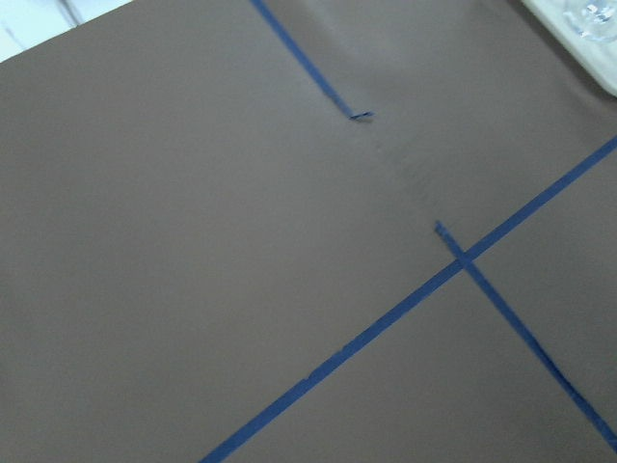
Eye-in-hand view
Does the surface at (365, 50) or the surface at (387, 368) sit farther from the camera? Answer: the surface at (365, 50)
Where along the depth axis is the surface at (247, 126), counting from the camera? A rough figure will do. Spell it out. Answer: forty-one centimetres
What distance is the surface at (250, 242) from the camera at? A rough figure will do. Spell it out. Answer: thirty-eight centimetres
Please tell me the depth of the surface at (104, 155) as seen from the camera. A rough figure will do. Spell it out. Answer: thirty-nine centimetres
Quick one: the surface at (305, 318) or the surface at (90, 48), which is farther out from the camera? Answer: the surface at (90, 48)
